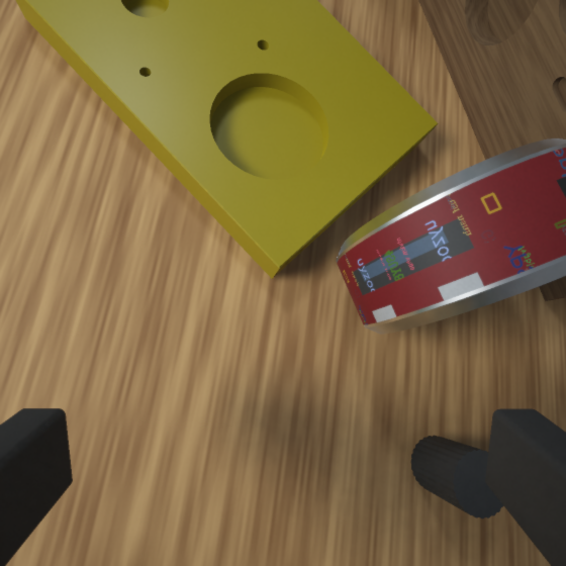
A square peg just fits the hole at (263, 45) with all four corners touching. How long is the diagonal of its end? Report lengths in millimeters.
around 5 mm
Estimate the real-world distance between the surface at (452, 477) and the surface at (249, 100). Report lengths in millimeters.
around 174 mm
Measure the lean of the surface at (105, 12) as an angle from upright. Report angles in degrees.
around 90°
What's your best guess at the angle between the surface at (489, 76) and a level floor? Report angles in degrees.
around 90°
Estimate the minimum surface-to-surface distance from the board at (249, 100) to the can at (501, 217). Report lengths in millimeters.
around 13 mm
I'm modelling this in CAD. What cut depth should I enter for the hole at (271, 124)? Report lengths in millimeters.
around 8 mm
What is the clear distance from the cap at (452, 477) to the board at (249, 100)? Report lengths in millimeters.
around 95 mm
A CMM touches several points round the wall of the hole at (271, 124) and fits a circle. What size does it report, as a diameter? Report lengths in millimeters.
around 52 mm
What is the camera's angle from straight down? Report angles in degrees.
around 17°
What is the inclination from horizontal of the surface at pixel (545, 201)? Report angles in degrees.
around 14°
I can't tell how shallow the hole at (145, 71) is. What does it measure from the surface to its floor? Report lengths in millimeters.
around 4 mm
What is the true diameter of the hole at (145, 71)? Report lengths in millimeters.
around 5 mm
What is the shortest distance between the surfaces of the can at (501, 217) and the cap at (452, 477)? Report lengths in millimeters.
around 51 mm
